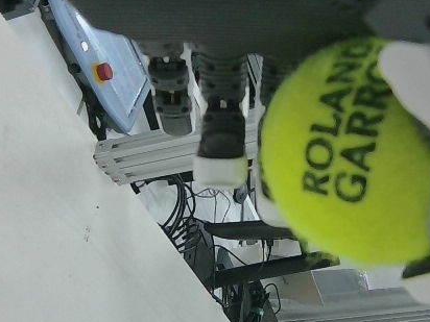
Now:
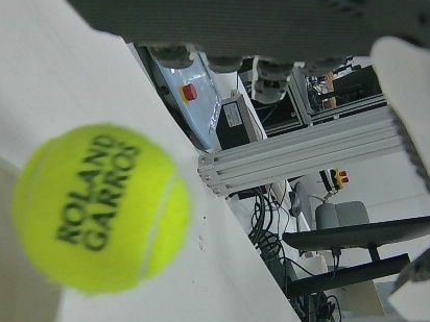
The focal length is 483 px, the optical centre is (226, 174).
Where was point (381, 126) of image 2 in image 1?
hidden
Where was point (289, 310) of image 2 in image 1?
[208, 300]
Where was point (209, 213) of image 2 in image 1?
[105, 202]
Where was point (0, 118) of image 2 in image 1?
out of view
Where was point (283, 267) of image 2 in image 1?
[213, 255]
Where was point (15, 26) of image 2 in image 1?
out of view
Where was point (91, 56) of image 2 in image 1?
out of view
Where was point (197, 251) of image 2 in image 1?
[82, 243]
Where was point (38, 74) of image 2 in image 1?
out of view
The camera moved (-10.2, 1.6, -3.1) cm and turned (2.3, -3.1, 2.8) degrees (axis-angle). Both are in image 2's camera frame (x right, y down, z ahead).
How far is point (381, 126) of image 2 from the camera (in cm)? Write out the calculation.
Same point in image 1: hidden, so can't triangulate
Depth by eye ~ 61.0 cm
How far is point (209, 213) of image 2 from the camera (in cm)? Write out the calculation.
Same point in image 1: (105, 202)
Lens distortion: small
Without the rotation = (105, 202) rotated by (-2.3, 3.1, -2.8) degrees = (134, 226)
Parallax in x = 134 - 209 = -75 px
Pixels from centre = 134 - 226 = -92 px
Depth = (focal length * move right - pixels from centre * move ahead) / parallax = (483 * (-10.2) - (-92) * (-3.1)) / (-75) = (-4926.6 - 285.2) / (-75) = -5211.8 / (-75) = 69.5 cm
